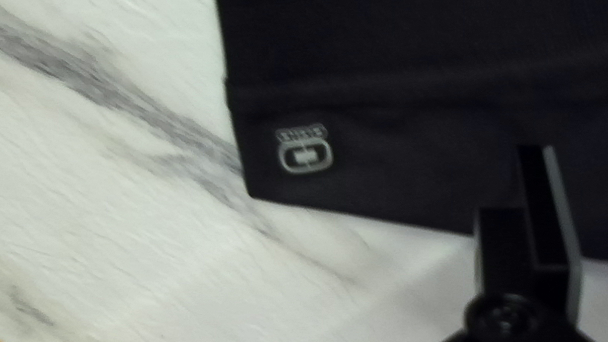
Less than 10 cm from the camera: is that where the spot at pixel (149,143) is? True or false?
false
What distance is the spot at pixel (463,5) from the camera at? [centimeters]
21.2 cm from the camera.
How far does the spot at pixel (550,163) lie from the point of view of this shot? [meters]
About 0.130 m.
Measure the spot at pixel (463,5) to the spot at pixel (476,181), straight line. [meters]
Around 0.056 m.
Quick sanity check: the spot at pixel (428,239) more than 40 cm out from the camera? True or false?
false
